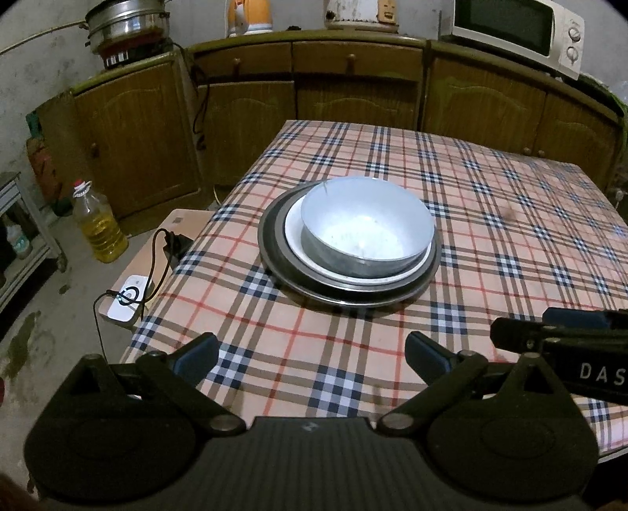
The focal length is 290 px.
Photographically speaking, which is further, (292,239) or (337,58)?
(337,58)

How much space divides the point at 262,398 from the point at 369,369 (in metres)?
0.097

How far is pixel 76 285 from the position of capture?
3.029 feet

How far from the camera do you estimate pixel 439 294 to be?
12.16 inches

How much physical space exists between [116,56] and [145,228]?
2.426ft

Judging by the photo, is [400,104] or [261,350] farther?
[400,104]

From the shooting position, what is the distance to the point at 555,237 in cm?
37.9

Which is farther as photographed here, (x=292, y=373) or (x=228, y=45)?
(x=228, y=45)

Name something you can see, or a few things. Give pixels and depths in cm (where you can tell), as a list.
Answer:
- white plate (294, 235): 29.1 cm
- white rice cooker (359, 14)
- white microwave (517, 31)
- wider dark metal plate (274, 256): 30.8 cm
- steel steamer pot (125, 19)
- checked tablecloth (490, 219): 40.7 cm

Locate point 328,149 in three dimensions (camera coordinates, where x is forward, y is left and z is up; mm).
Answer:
(562, -31, 241)

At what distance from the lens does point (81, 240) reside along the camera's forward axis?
1.120 metres

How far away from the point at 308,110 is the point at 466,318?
808 millimetres

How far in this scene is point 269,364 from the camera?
25.0 cm

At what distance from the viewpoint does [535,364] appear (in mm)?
70

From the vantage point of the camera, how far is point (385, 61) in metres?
0.646

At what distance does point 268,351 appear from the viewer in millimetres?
259

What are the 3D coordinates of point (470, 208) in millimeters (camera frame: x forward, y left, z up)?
(426, -258, 98)

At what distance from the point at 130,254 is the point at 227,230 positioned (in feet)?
3.027
